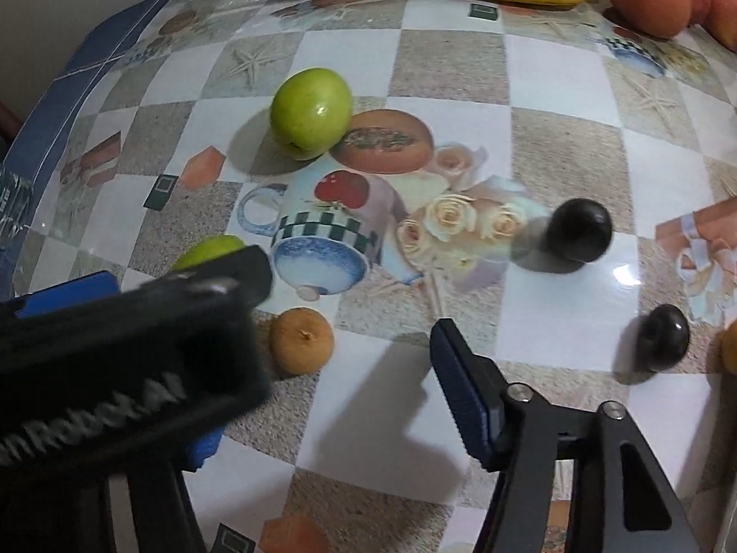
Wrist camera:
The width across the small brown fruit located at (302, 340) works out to 2.3 centimeters.
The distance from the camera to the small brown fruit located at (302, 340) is 11.9 centimeters.
